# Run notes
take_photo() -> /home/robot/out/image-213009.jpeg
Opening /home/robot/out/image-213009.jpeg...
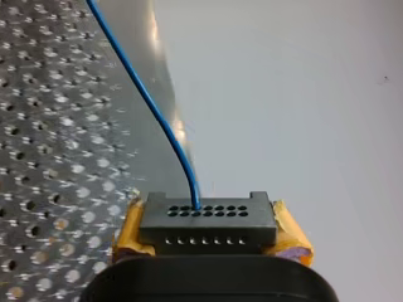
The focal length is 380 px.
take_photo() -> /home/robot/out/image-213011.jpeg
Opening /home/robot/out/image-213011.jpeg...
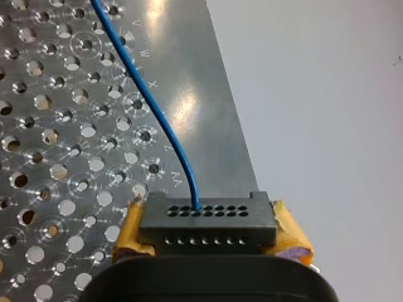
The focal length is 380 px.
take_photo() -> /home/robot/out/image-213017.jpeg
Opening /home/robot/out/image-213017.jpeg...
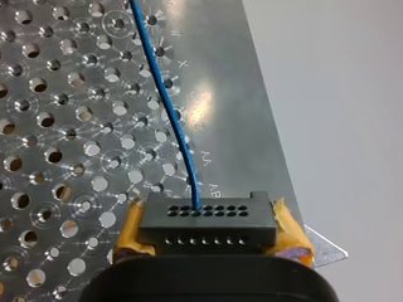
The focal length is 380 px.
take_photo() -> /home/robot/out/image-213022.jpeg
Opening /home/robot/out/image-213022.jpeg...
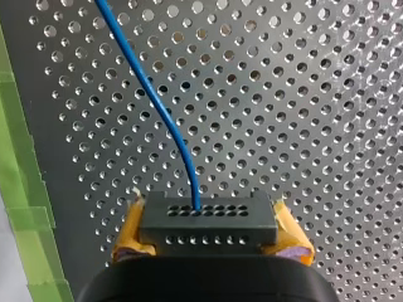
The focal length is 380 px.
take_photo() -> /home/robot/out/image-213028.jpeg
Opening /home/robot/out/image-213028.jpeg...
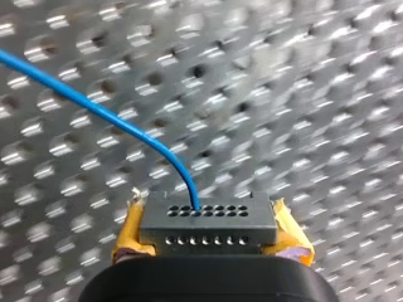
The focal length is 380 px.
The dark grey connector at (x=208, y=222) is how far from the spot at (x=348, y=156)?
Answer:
10.6 centimetres
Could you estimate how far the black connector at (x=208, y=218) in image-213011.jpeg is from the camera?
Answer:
11.8 centimetres
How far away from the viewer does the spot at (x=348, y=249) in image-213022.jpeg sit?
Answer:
40.4 centimetres
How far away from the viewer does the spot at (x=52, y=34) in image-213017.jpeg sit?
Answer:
21.7 centimetres
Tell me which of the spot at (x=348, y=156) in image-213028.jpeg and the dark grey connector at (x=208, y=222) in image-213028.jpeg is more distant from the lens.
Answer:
The spot at (x=348, y=156) in image-213028.jpeg
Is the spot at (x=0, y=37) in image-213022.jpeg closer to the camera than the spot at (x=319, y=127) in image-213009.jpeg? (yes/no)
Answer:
Yes
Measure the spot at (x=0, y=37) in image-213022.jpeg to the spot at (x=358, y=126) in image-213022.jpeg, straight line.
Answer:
31.5 centimetres
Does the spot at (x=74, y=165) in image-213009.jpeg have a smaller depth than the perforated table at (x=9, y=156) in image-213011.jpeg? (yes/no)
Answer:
No
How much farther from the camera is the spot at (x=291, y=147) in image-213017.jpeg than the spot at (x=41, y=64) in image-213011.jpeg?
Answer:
3.6 centimetres
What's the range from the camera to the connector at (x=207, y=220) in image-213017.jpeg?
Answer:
10.4 centimetres
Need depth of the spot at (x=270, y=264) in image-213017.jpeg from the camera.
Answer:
7.4 centimetres
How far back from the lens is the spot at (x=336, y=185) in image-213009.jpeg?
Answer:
37.2 centimetres
